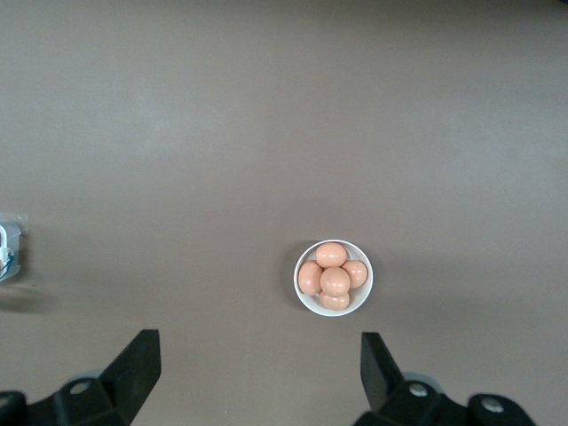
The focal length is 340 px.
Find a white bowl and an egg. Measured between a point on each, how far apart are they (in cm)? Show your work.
White bowl: at (358, 295), depth ≈ 52.6 cm
Egg: at (330, 253), depth ≈ 51.0 cm
Offset in the image plane ≈ 8.0 cm
Depth offset = 52.6 - 51.0 = 1.6 cm
Total distance = sqrt(offset in the image plane^2 + depth offset^2) = sqrt(8.0^2 + 1.6^2) = 8.2 cm
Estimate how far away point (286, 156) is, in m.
0.541
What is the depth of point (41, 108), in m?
0.537
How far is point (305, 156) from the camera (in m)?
0.541
